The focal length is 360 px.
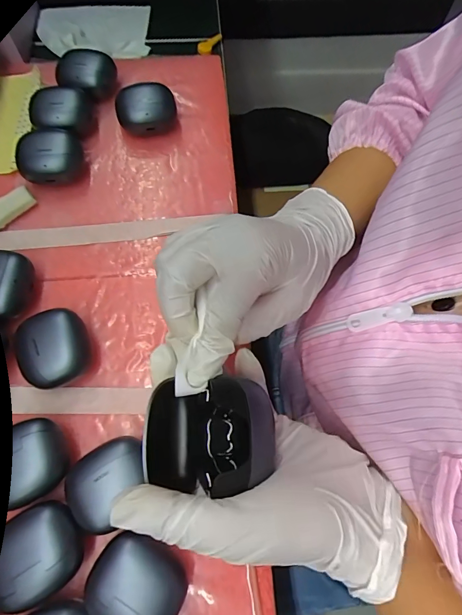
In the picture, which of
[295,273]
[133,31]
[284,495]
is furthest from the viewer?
[133,31]

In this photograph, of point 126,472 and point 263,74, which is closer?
point 126,472

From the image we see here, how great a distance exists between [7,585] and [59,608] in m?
0.034

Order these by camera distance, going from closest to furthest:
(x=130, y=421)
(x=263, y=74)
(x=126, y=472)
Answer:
(x=126, y=472)
(x=130, y=421)
(x=263, y=74)

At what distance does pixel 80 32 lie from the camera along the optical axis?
1.328 ft

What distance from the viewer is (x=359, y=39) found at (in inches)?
33.98

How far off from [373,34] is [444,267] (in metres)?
0.951

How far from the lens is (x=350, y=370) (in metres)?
0.199

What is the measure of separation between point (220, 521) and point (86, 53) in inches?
16.16

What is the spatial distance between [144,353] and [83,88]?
26.5 cm

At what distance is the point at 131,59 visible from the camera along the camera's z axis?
38.8cm

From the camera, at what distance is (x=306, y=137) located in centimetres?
58.3

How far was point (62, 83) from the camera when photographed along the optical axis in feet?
1.149

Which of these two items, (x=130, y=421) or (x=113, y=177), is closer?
(x=130, y=421)

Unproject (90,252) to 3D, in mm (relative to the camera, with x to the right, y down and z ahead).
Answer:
(-122, -48, 316)

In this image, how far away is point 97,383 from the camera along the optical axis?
278 millimetres

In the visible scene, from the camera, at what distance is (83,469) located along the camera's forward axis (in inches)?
9.23

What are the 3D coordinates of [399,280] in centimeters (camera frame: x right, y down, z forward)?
(9.3, -1.5, 20.0)

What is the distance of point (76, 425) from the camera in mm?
267

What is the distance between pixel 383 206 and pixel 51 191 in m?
0.284

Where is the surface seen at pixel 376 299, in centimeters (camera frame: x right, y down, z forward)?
(8.2, -0.4, 20.4)

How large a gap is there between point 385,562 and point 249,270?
0.144m

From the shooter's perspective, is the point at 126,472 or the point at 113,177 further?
the point at 113,177
